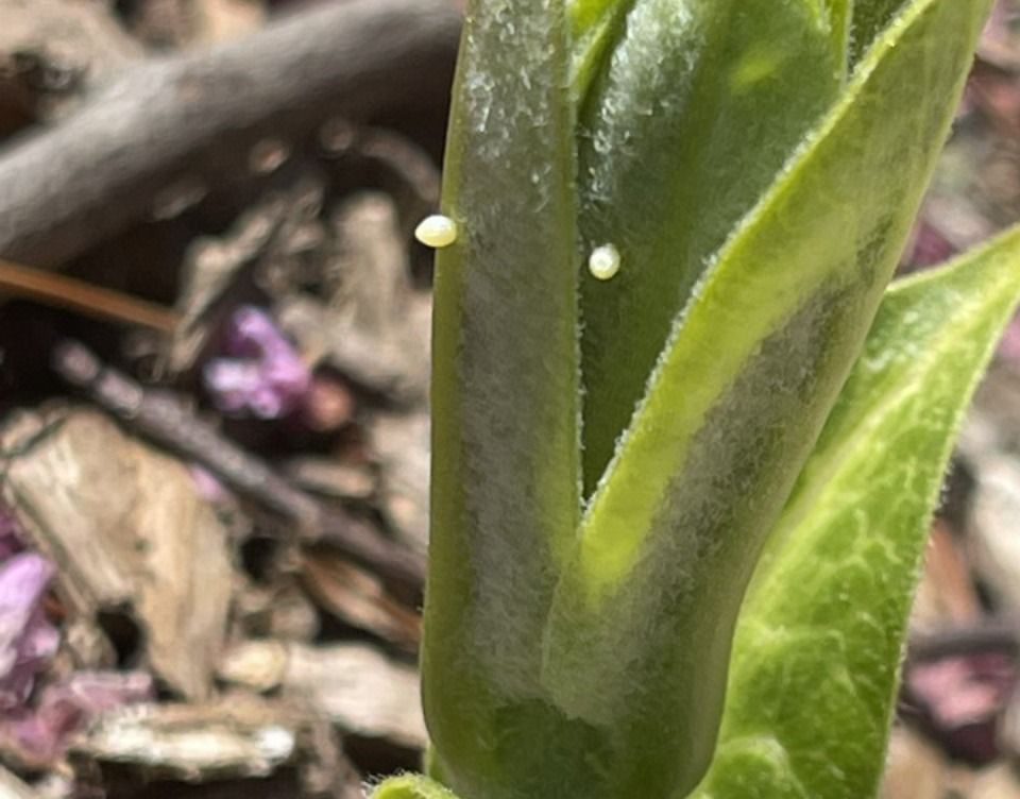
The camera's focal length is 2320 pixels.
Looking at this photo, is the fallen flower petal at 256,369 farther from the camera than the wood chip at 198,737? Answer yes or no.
Yes
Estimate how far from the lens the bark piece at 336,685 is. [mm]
124
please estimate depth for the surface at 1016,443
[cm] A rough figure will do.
15
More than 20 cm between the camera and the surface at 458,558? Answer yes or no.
No
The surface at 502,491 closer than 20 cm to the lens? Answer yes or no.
Yes
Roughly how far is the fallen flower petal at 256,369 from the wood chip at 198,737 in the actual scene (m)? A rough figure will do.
0.03
